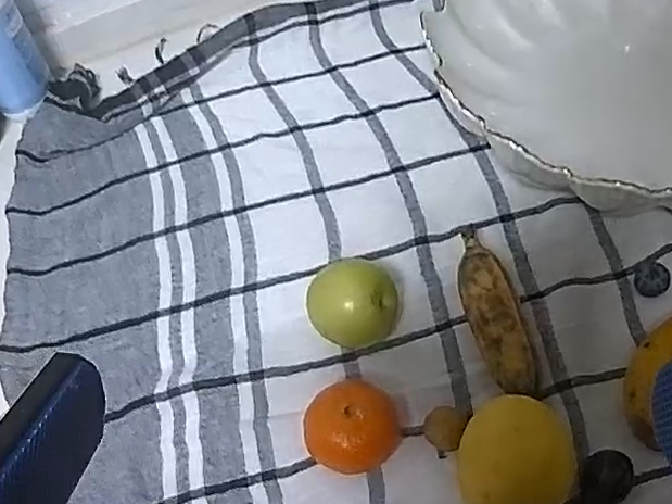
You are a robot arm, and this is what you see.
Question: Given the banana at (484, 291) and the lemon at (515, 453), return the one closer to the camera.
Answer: the lemon

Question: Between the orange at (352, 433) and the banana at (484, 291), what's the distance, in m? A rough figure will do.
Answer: 0.11 m

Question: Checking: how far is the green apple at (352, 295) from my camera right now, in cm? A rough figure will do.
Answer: 34 cm

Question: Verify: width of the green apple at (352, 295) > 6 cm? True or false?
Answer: false

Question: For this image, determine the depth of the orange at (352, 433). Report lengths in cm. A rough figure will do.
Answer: 29 cm

